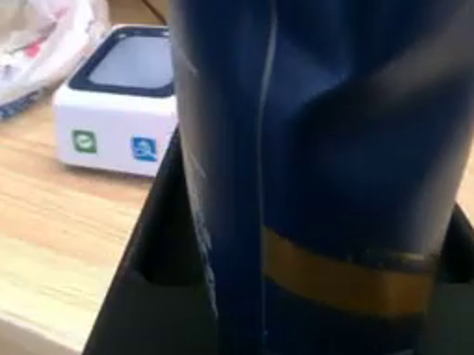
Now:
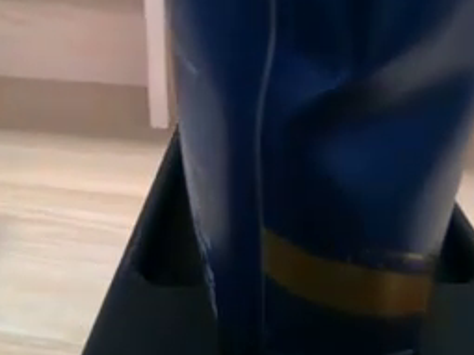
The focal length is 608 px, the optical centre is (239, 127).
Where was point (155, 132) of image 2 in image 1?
hidden
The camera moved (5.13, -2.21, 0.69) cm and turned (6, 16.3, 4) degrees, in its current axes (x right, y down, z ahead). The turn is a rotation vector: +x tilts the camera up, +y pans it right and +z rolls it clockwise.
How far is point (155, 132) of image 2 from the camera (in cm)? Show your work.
In image 1: hidden, so can't triangulate
Estimated depth ~ 57.9 cm
